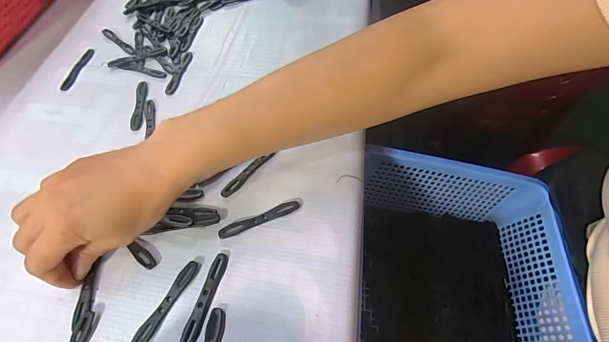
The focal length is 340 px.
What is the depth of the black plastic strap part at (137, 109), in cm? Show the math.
Edges: (144, 81), (134, 131)
True span ≈ 5.6 cm
Span in the image = √((144 - 134)² + (131 - 81)²) = 51 px
Distance from the camera = focal length · true span / span in the image = 340 · 5.6 / 51 = 37.3 cm
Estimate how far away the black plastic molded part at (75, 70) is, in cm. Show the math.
Edges: (92, 48), (62, 91)
True span ≈ 6.2 cm
Span in the image = √((92 - 62)² + (91 - 48)²) = 52 px
Distance from the camera = focal length · true span / span in the image = 340 · 6.2 / 52 = 40.5 cm
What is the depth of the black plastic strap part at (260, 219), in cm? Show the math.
Edges: (218, 235), (302, 201)
True span ≈ 7.5 cm
Span in the image = √((302 - 218)² + (235 - 201)²) = 91 px
Distance from the camera = focal length · true span / span in the image = 340 · 7.5 / 91 = 28.0 cm
